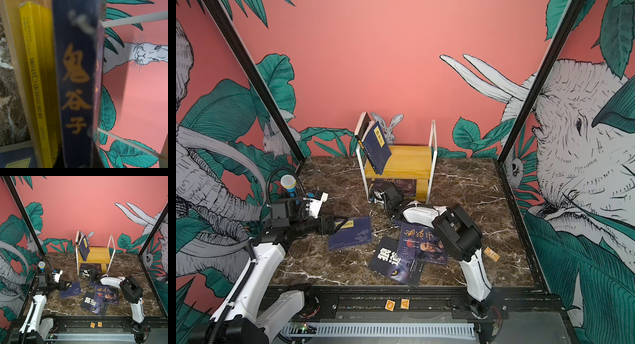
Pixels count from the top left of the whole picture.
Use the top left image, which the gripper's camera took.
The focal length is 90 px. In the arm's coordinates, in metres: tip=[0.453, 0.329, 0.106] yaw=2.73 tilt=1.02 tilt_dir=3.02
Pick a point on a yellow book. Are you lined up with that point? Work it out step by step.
Yellow book: at (37, 81)
Spot straight below the gripper: (27, 116)
Offset right in the image ≈ -0.014 m, ignoring height (the point only appears right of the landing spot because of the viewpoint)
Offset up in the image ≈ 0.055 m
Image right, in the arm's axes = (cos(yaw), sin(yaw)) = (cos(2.73), sin(2.73)) = (-0.916, 0.400)
Image up, in the arm's axes = (-sin(yaw), cos(yaw)) = (-0.400, -0.916)
Move = offset right × image right + offset up × image up = -0.014 × (-0.916, 0.400) + 0.055 × (-0.400, -0.916) = (-0.009, -0.056) m
Target = tip + move = (0.453, 0.329) + (-0.009, -0.056) = (0.444, 0.273) m
Distance to move = √((-0.009)² + (-0.056)²) = 0.057 m
Lined up (within 0.02 m)? 0.057 ≥ 0.02, so no
